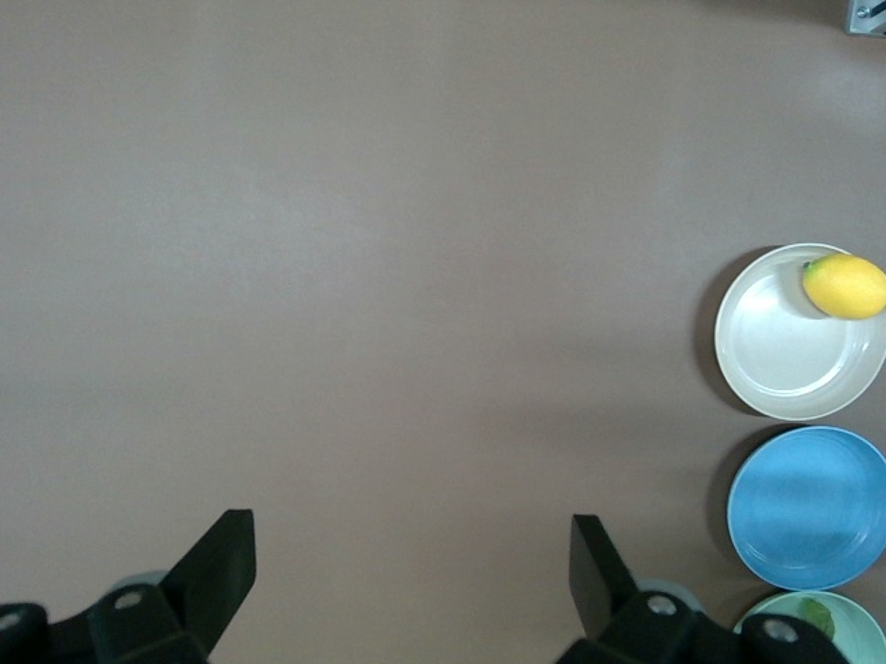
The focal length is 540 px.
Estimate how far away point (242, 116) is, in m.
0.574
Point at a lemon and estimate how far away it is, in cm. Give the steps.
Position in the image: (845, 284)
Edge pixels: (844, 255), (844, 317)
Size in the image = 317 - 255 = 62 px
Physical size ~ 6.5 cm
Depth = focal length * physical size / size in the image = 540 * 6.5 / 62 = 56.6 cm
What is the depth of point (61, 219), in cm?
58.2
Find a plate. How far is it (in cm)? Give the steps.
Position in the image: (798, 363)
Edge pixels: (755, 261), (838, 408)
Size in the image = sqrt((838 - 755)**2 + (408 - 261)**2) = 169 px
Physical size ~ 19.8 cm
Depth = focal length * physical size / size in the image = 540 * 19.8 / 169 = 63.3 cm
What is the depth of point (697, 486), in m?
0.629
